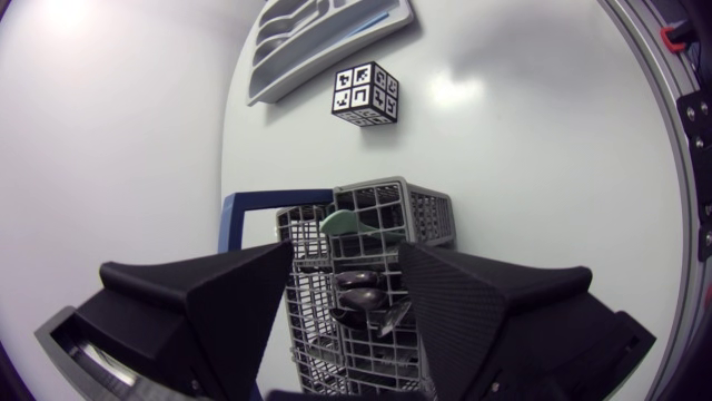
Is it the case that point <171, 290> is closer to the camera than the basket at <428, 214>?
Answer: Yes.
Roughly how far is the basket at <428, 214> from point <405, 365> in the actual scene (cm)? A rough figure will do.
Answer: About 13 centimeters apart.
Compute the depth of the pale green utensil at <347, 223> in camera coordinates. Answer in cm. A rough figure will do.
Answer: The pale green utensil at <347, 223> sits about 19 centimeters away.
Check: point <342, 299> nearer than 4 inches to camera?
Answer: No.
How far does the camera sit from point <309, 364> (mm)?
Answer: 206 millimeters or so.
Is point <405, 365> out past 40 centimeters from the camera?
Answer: No.
